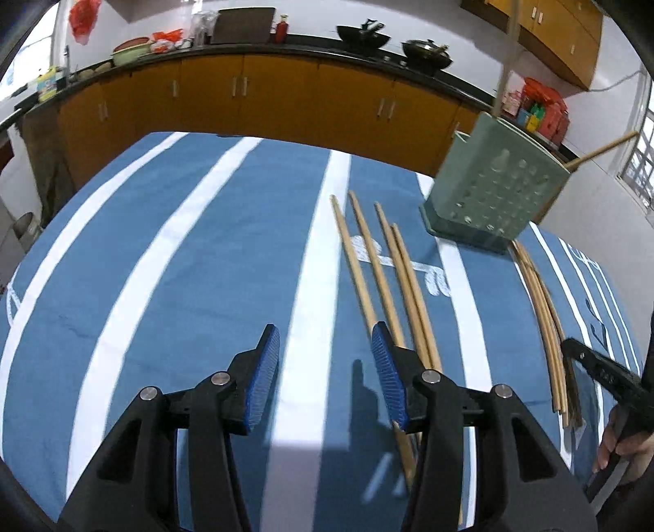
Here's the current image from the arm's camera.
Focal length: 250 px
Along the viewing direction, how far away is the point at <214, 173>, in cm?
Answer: 25.5 centimeters
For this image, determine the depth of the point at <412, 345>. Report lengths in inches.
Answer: 6.5 inches
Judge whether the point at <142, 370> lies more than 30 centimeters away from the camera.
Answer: No
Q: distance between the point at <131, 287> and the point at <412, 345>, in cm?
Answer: 21.1 centimeters
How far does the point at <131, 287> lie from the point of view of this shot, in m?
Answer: 0.146 meters
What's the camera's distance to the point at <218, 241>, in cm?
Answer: 19.2 centimeters
